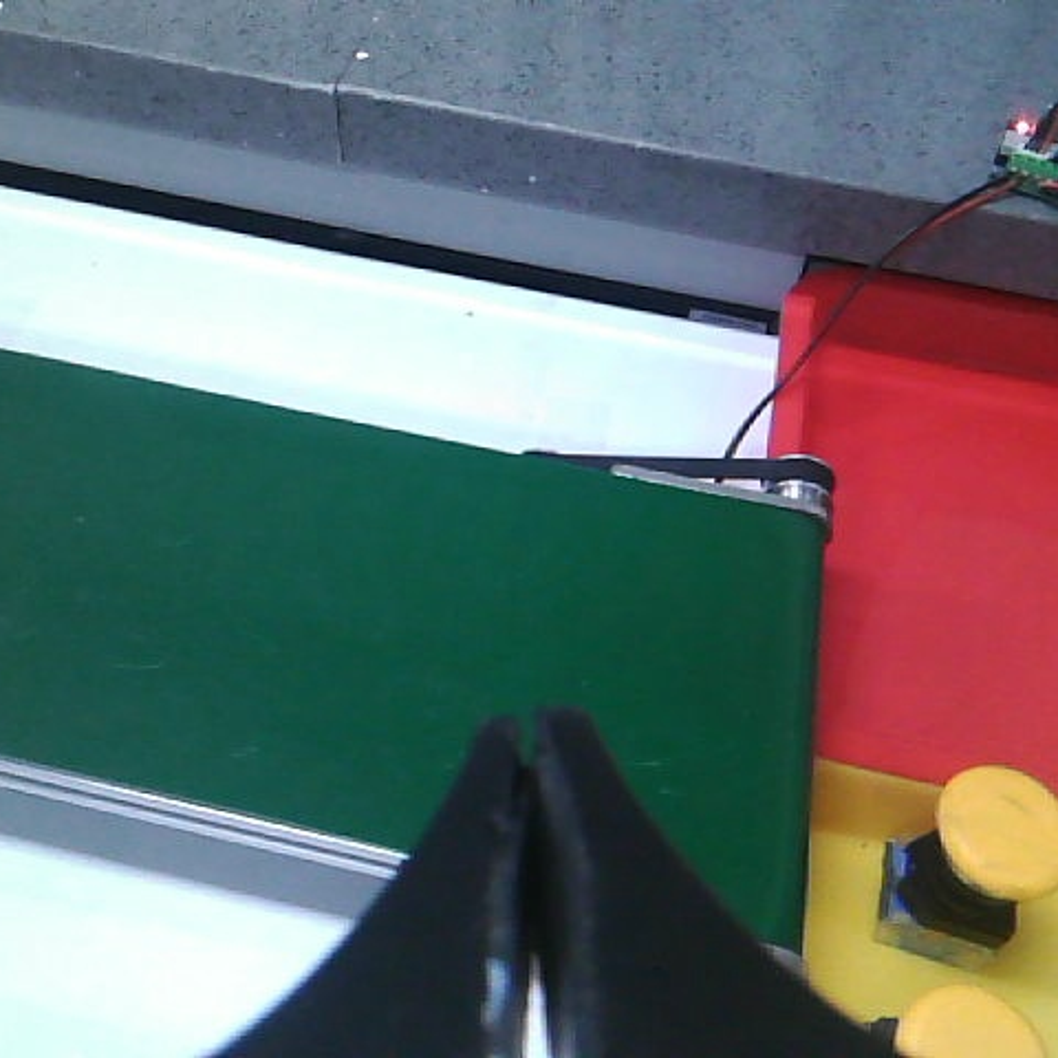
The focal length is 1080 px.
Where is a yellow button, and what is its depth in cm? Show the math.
Position in the image: (957, 1019)
Edges: (900, 1021), (1028, 1021)
Size in the image = 1028 - 900 = 128 px
True size ≈ 3.2 cm
Distance from the camera = focal length × true size / size in the image = 1080 × 3.2 / 128 = 27.0 cm
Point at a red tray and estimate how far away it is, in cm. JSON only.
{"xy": [1030, 583], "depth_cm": 45.0}
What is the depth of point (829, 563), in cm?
45.0
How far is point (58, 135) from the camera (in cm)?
54.4
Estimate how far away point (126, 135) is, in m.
0.533
